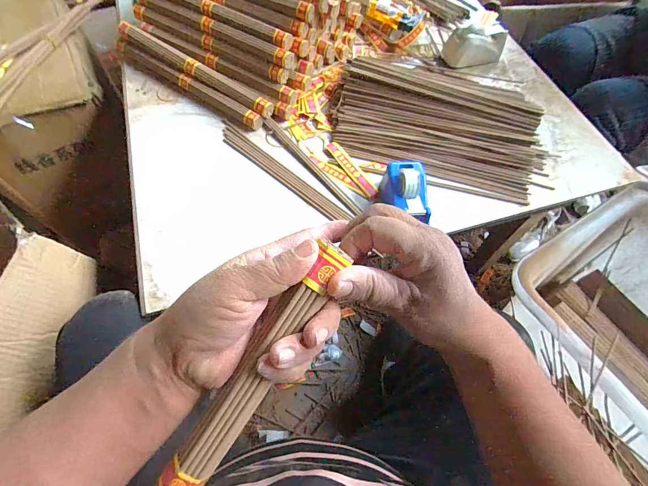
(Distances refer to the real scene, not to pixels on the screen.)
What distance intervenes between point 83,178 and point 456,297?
834 millimetres

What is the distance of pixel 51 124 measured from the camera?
2.090 feet

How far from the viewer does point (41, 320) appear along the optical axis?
457mm

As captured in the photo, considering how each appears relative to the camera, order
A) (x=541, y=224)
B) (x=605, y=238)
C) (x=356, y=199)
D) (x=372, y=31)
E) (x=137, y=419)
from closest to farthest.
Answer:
(x=137, y=419), (x=356, y=199), (x=372, y=31), (x=605, y=238), (x=541, y=224)

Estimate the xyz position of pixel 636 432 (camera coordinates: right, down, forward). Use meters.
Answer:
(0.465, 0.282, 0.507)

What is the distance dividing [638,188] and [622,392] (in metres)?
0.433

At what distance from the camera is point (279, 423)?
0.748 meters

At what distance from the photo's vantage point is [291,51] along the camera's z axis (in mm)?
558

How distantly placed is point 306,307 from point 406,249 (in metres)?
0.067

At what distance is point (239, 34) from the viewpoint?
568mm

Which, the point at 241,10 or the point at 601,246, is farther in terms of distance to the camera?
the point at 601,246

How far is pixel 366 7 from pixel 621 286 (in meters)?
0.856

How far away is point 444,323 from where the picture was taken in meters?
0.202

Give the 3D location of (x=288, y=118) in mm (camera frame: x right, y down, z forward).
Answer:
(-60, -209, 572)

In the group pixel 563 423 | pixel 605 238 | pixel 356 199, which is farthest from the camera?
pixel 605 238

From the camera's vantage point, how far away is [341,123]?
57.0 centimetres

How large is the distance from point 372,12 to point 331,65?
160 mm

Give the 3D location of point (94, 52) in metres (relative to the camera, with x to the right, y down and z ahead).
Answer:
(-0.594, -0.492, 0.881)

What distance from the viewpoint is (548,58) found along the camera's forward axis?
2.454 feet

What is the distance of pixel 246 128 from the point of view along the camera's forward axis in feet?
1.828

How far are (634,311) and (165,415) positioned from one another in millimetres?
961

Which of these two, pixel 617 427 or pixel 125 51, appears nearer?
pixel 617 427

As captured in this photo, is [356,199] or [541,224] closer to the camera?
[356,199]
